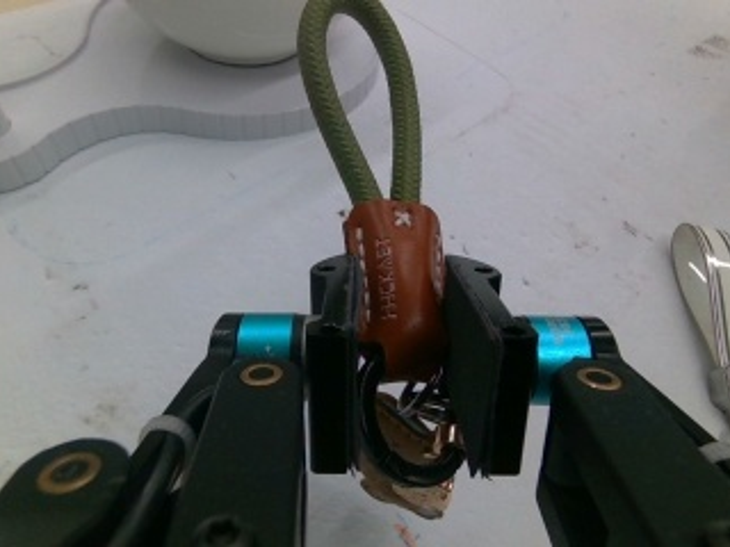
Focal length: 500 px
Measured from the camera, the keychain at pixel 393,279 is 9.9 cm away.
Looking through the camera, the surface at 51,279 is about 19.3 cm away.
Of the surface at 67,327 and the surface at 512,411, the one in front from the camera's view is the surface at 512,411.
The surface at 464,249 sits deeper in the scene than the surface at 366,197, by 11.3 cm.
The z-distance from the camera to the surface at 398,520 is 15.8 cm.
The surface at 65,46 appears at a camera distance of 27.7 cm.
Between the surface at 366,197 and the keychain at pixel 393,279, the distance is 2.6 cm.
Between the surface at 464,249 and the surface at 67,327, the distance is 16.7 cm.
